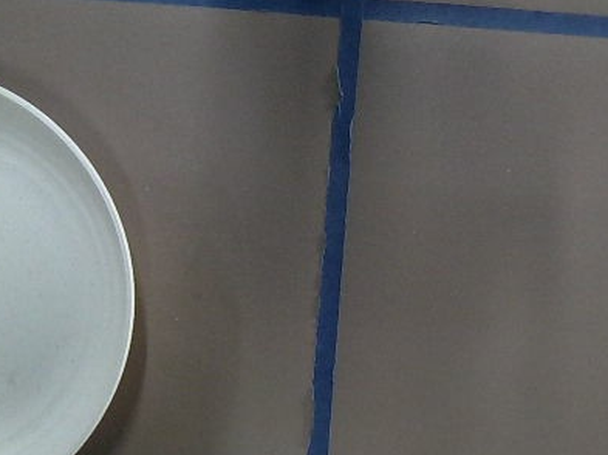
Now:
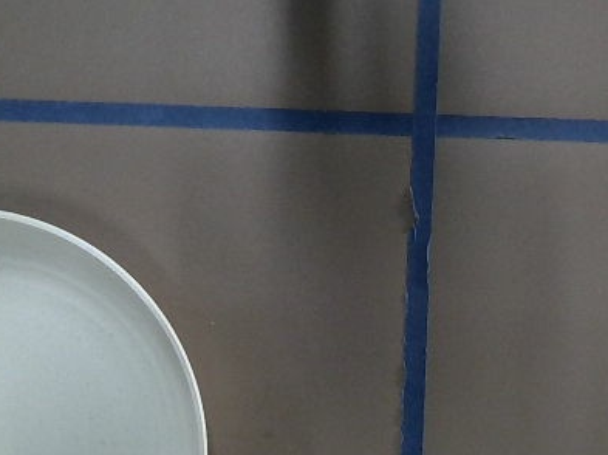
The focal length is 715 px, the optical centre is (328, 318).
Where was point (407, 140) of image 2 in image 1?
[335, 21]
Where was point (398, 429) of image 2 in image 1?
[316, 294]
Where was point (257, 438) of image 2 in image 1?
[186, 298]
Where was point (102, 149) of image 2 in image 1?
[46, 18]
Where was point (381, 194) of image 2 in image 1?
[308, 72]
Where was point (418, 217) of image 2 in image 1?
[342, 95]
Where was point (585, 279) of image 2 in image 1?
[495, 160]
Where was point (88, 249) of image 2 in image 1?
[28, 110]
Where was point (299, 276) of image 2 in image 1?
[229, 147]
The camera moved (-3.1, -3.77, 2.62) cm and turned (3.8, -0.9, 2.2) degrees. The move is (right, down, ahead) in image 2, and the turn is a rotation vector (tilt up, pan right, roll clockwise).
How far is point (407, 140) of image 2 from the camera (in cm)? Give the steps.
Same point in image 1: (335, 21)
Lens distortion: small
With the camera's turn undone = (335, 21) rotated by (-3.8, 0.9, -2.2) degrees = (336, 75)
Disparity in x = 336 − 407 = -71 px
Pixels from centre = 336 − 328 = 8 px
Depth = (focal length × move right − pixels from centre × move ahead) ÷ disparity = (715 × (-3.1) − 8 × 2.62) ÷ (-71) = (-2216.5 − 20.96) ÷ (-71) = -2237.46 ÷ (-71) = 31.5 cm
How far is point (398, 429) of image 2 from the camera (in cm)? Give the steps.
Same point in image 1: (316, 294)
Lens distortion: small
With the camera's turn undone = (316, 294) rotated by (-3.8, 0.9, -2.2) degrees = (327, 342)
Disparity in y = 342 − 429 = -87 px
Pixels from centre = 342 − 318 = 24 px
Depth = (focal length × move down − pixels from centre × move ahead) ÷ disparity = (715 × (-3.77) − 24 × 2.62) ÷ (-87) = (-2695.55 − 62.88) ÷ (-87) = -2758.43 ÷ (-87) = 31.7 cm
